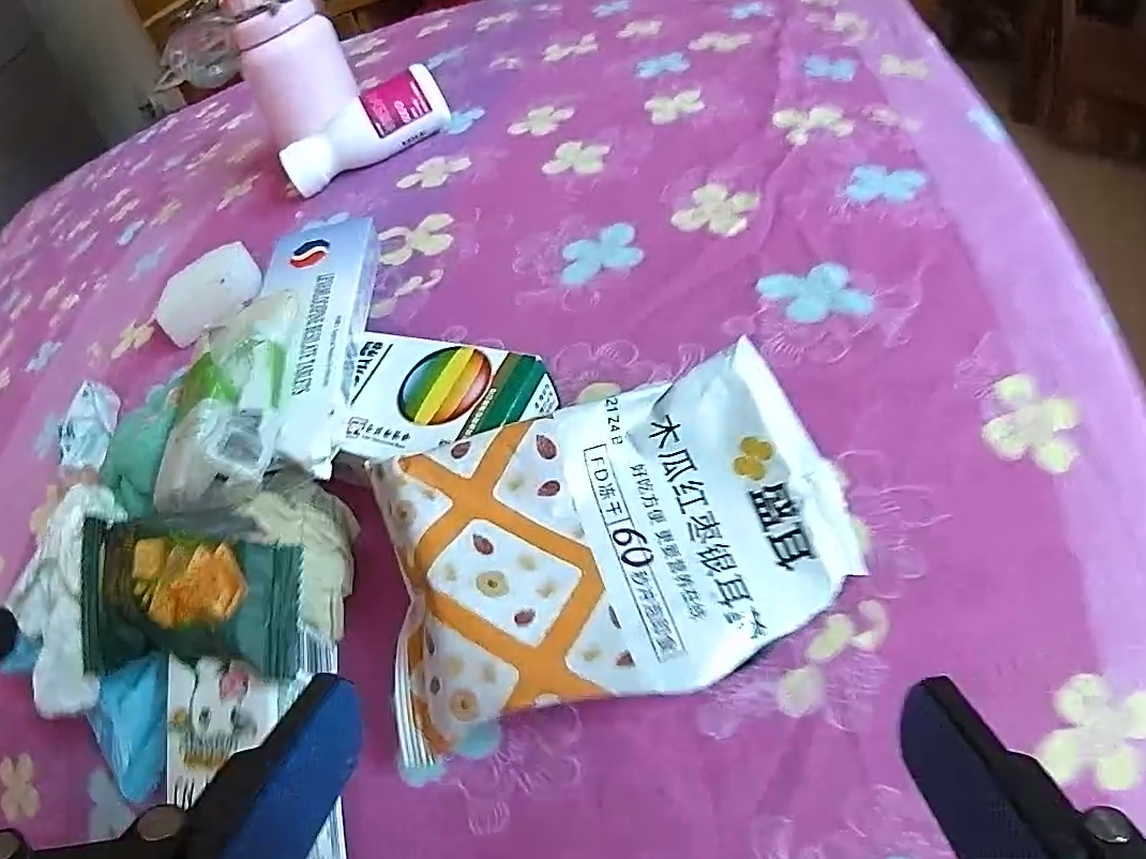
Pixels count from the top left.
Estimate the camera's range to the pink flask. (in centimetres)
31.6 centimeters or so.
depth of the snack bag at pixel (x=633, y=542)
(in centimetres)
Looks like 17.6 centimeters.
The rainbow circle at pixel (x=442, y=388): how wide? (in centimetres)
Roughly 3.3 centimeters.
